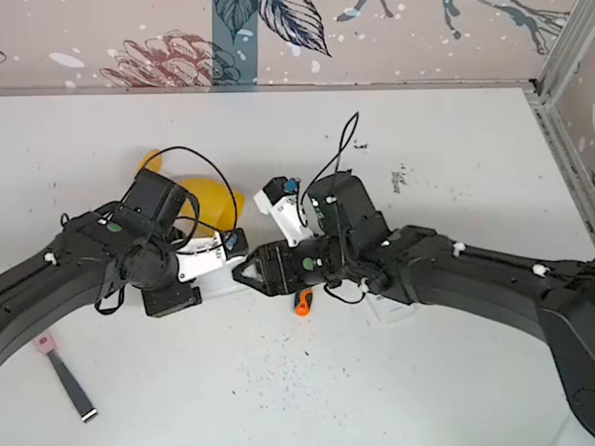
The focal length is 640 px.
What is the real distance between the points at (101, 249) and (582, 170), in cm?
95.5
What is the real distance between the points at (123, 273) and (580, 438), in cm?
43.0
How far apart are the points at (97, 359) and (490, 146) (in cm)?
76.7
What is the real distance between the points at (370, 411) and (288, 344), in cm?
13.7
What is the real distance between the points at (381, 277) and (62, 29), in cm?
75.1
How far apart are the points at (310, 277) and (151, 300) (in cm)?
19.9
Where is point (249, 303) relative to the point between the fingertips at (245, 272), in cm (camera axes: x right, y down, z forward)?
0.8, 5.8, 5.3
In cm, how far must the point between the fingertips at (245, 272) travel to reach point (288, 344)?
12.3
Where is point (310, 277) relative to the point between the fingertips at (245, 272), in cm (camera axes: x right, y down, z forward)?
7.5, -1.3, -9.8
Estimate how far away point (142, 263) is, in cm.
67.8
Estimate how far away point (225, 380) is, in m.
0.881
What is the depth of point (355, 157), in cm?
113.4
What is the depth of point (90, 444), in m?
0.838
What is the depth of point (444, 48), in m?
1.219
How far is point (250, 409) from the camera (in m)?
0.854
